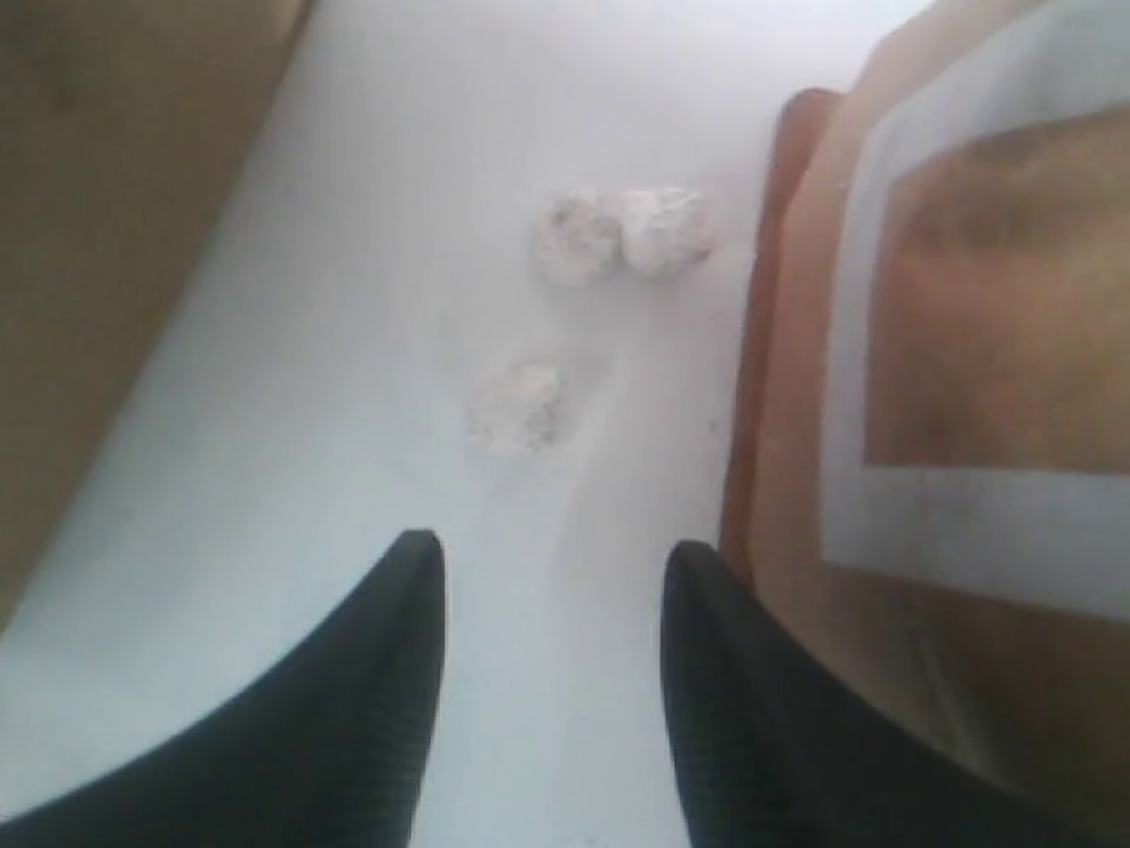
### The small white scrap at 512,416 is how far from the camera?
It's about 16.4 cm away.

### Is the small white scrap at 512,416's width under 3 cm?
Yes

